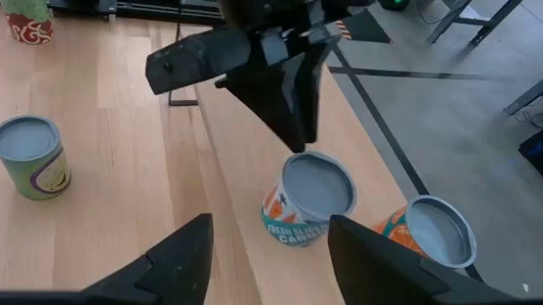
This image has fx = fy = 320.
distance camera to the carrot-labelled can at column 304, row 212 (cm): 23.8
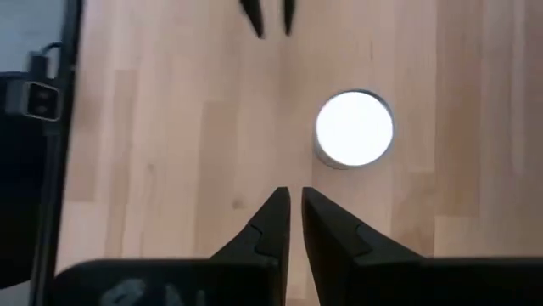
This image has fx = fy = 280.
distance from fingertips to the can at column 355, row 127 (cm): 14.1
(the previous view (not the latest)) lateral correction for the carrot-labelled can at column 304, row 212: right
